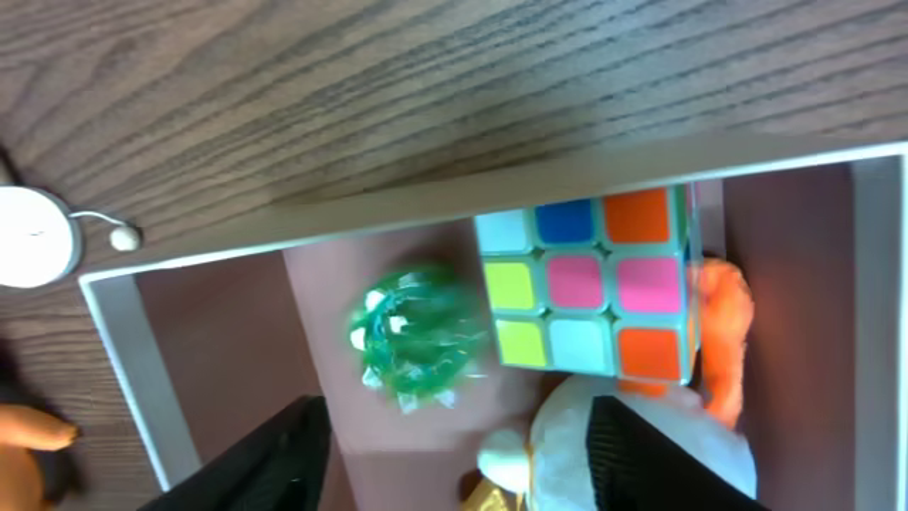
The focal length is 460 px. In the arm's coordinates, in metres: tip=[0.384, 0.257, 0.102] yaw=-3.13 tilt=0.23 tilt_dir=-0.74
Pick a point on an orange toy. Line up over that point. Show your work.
Orange toy: pixel (33, 430)
Spot straight below the gripper: (494, 268)
Gap right in the picture ≈ -0.258 m
Gap up in the picture ≈ -0.109 m
Picture right, in the arm's axes = (cos(yaw), sin(yaw)) = (cos(-3.13), sin(-3.13)) = (-1.000, -0.012)
Picture up, in the arm's axes = (-sin(yaw), cos(yaw)) = (0.012, -1.000)
Move = gap right × picture right + gap up × picture up = -0.258 × (-1.000, -0.012) + (-0.109) × (0.012, -1.000) = (0.257, 0.112) m
Goal = tip + move = (0.384, 0.257) + (0.257, 0.112) = (0.641, 0.369) m
Distance to move = √(0.257² + 0.112²) = 0.280 m
Lined up already (within 0.02 m)? 0.280 ≥ 0.02, so no
